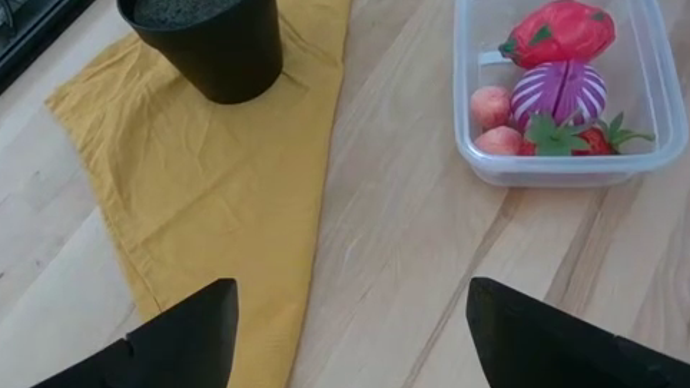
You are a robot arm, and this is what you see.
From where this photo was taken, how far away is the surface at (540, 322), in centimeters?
The depth is 8.1 cm.
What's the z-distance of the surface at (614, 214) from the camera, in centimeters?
Roughly 29.7 cm.
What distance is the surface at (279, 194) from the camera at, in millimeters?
The depth is 338 mm.
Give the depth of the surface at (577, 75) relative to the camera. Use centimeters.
I'd say 30.2 cm.
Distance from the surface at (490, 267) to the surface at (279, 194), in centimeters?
About 15.2 cm, straight-line.
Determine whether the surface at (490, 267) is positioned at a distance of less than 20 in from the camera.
yep
